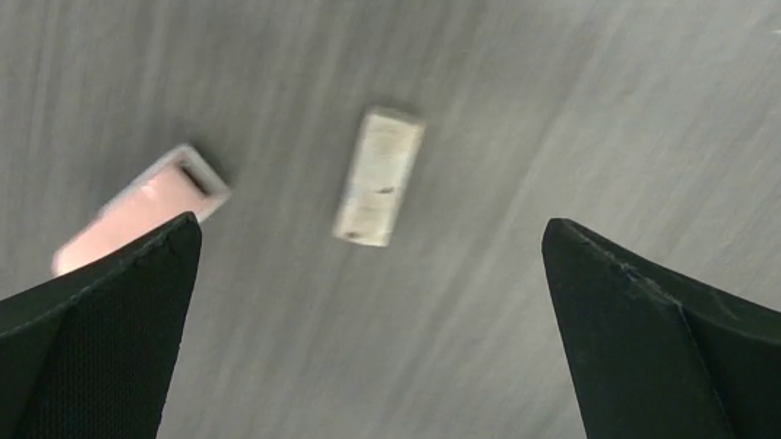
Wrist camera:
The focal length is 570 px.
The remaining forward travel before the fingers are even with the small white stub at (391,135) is 5.7 cm.
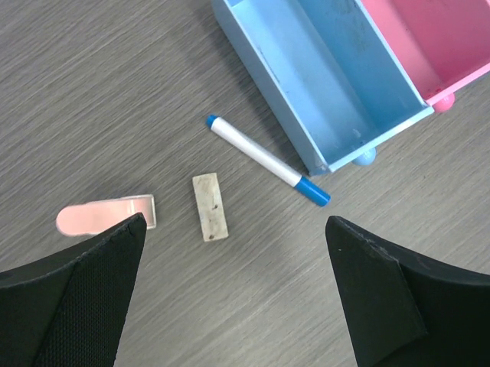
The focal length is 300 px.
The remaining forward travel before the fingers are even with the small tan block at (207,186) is 7.4 cm.
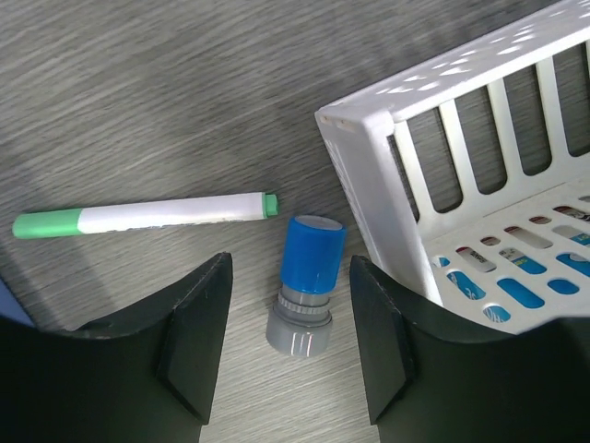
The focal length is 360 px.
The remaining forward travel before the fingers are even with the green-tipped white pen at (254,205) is 3.3 cm.
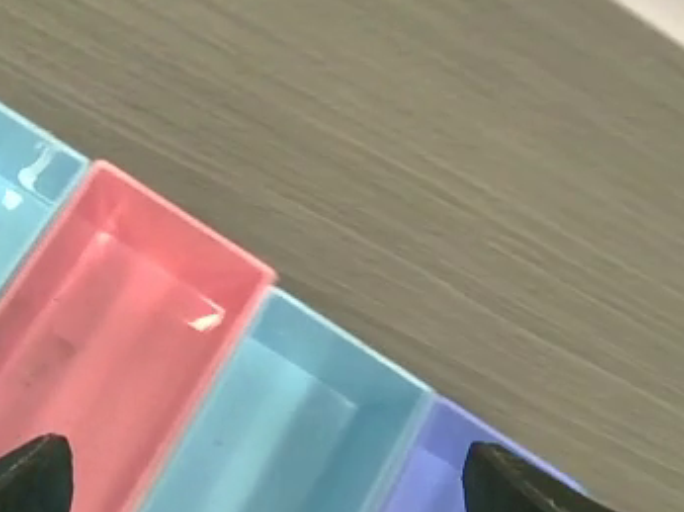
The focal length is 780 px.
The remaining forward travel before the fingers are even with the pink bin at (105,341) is 13.7 cm.
